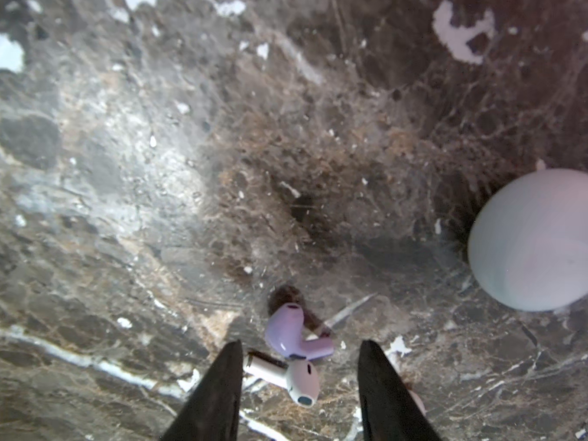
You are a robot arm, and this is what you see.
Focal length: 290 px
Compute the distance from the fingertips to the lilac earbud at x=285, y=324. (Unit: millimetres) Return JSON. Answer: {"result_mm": 15}
